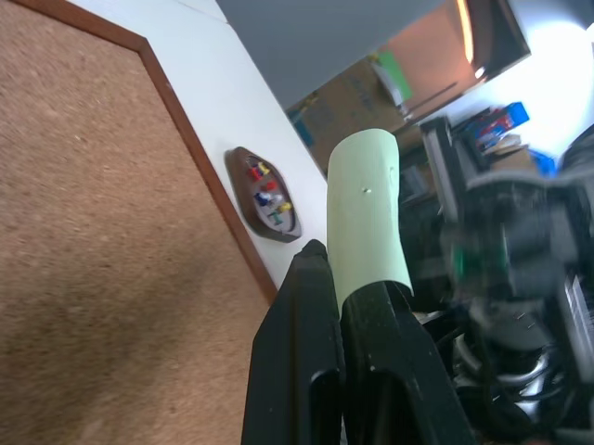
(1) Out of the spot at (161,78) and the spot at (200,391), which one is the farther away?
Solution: The spot at (161,78) is further away.
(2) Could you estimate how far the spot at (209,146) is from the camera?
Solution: Close to 31.2 centimeters.
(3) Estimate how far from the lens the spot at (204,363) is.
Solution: Looks like 17.4 centimeters.
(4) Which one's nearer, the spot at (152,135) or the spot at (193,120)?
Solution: That's the spot at (152,135).
